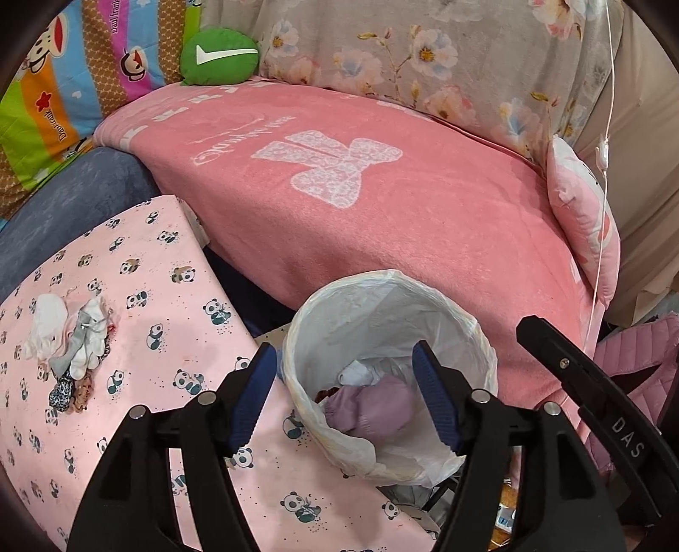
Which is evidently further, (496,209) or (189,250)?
(496,209)

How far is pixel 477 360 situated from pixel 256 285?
42.1cm

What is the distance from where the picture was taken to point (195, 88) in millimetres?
689

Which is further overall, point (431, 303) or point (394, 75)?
point (394, 75)

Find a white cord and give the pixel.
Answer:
(603, 212)

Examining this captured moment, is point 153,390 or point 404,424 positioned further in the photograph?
point 404,424

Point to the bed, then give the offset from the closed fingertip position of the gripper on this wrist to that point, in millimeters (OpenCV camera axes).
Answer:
(382, 200), offset (57, -155, 256)

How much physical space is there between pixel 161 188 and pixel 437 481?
751mm

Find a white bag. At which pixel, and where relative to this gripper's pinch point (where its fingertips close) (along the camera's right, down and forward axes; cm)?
(446, 314), offset (13.4, 1.3, 19.6)

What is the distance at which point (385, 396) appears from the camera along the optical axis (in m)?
0.386

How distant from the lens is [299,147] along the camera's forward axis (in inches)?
17.65

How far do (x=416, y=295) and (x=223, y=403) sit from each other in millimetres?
294

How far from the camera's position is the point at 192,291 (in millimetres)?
283

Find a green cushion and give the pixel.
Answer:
(214,58)

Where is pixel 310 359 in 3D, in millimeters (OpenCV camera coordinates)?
(-53, 123, 380)

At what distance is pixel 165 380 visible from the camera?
21.2 cm

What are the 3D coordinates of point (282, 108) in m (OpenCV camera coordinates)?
(-0.171, -0.459, 0.586)

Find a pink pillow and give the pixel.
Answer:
(582, 221)

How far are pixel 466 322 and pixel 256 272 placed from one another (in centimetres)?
37.0

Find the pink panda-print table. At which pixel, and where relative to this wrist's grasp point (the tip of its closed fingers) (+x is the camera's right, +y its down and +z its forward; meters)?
[161,323], offset (-0.216, 0.018, 0.118)

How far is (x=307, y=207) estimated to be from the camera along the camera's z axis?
34.9 cm

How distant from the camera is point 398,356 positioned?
436 mm

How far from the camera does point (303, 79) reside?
32.32 inches
